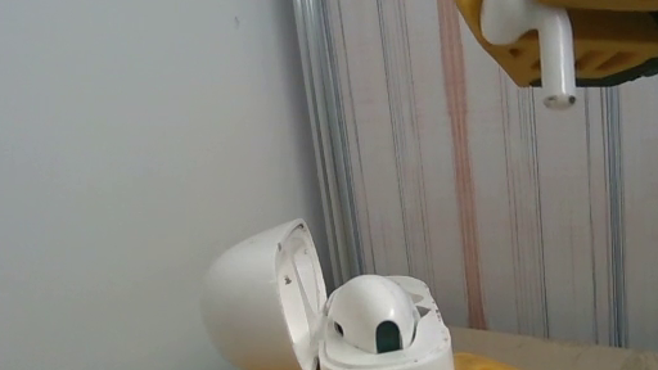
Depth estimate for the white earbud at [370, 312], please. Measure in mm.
72
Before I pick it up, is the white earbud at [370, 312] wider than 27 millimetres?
No
